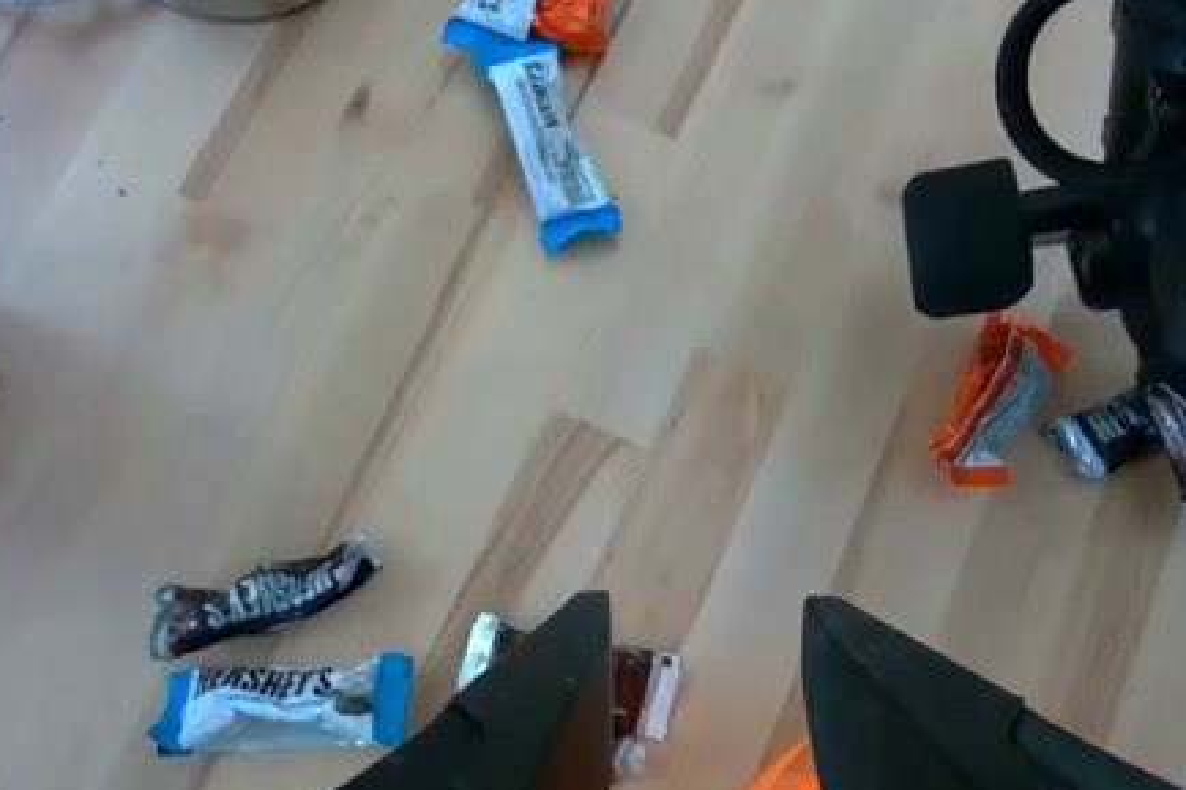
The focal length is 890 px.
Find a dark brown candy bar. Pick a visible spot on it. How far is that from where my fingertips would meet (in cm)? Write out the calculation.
Where the fingertips would meet: at (713, 633), depth: about 11.0 cm
Dark brown candy bar: at (285, 591), depth: about 31.9 cm
Ahead = object depth - fingertip depth = 31.9 - 11.0 = 20.9 cm
Right of the fingertips: about -13.5 cm
Down from the fingertips: about 2.2 cm
Total distance = sqrt(ahead^2 + right^2 + down^2) = sqrt(20.9^2 + (-13.5)^2 + 2.2^2) = 25.0 cm
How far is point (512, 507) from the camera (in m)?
0.35
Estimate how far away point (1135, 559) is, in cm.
35.9
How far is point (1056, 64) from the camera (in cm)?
39.5
